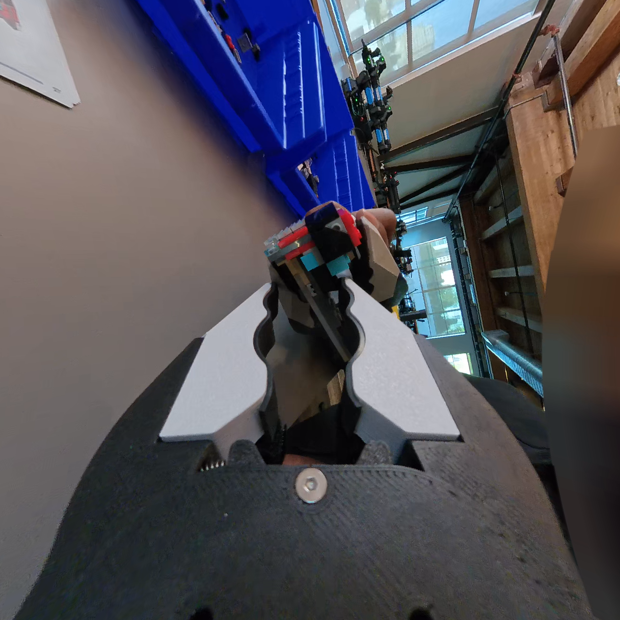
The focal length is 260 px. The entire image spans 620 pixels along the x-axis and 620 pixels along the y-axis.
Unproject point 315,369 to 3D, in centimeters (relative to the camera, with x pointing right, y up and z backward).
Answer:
(1.0, -9.8, -42.7)

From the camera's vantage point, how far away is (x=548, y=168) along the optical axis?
3.87 meters

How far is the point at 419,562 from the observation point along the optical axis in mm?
41

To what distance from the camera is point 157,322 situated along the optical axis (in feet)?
0.62

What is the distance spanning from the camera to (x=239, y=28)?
1.286ft

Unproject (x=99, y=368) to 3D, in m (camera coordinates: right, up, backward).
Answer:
(-0.121, -0.034, -0.150)

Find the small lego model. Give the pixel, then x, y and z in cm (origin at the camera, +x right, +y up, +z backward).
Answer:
(313, 250), at (0.2, 3.1, -13.4)

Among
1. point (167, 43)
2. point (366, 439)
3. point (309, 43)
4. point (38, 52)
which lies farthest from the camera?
point (309, 43)

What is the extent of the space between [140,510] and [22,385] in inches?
4.86

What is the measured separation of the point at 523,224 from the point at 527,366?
2660mm

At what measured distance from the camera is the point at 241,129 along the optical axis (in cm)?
31.8

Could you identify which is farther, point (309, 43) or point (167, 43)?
point (309, 43)

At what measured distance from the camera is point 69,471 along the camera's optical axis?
131 millimetres

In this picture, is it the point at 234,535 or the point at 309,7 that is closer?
the point at 234,535

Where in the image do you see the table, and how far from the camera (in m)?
[117, 234], 0.174 m

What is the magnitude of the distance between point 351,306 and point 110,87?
242 mm

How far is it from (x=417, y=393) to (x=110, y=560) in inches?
2.81

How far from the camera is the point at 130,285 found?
17.5 centimetres

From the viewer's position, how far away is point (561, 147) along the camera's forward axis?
12.447 feet
